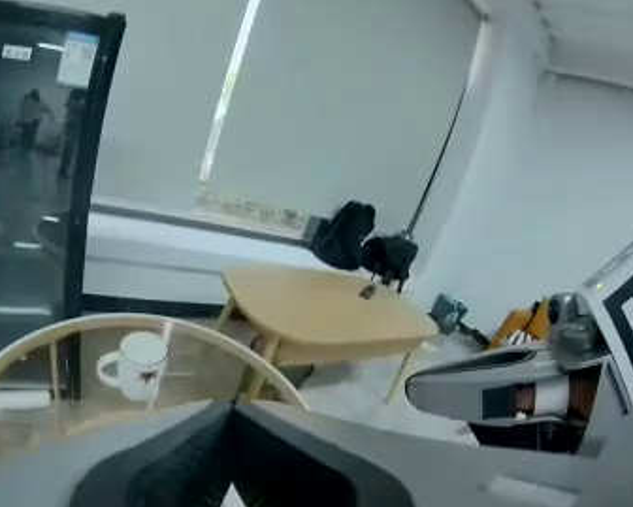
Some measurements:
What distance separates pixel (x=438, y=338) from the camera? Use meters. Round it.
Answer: 2.58 meters.
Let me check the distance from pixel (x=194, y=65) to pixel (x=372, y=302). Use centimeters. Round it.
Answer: 129 centimeters.
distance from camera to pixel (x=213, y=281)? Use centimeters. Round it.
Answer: 130 centimeters.
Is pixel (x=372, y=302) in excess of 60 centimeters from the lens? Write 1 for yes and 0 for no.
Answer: 1
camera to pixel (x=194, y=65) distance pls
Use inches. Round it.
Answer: 40 inches.
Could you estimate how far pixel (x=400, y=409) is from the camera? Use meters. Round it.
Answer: 1.47 meters.
